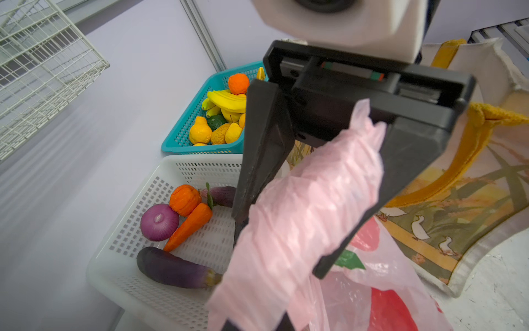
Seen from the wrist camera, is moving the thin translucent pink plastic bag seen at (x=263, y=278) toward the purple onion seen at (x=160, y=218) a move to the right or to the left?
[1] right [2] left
2
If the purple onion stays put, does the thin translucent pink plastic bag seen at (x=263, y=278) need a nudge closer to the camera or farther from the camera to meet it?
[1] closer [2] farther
2
